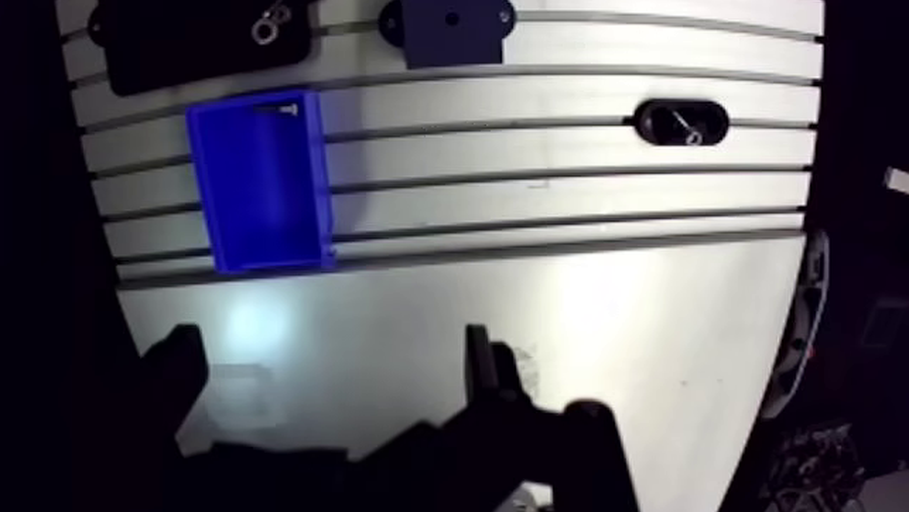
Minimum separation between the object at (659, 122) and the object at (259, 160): 11.1 inches
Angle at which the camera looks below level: 67°
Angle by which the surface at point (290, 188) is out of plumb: 86°
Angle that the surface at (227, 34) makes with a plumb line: 88°
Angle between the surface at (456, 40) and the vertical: 88°
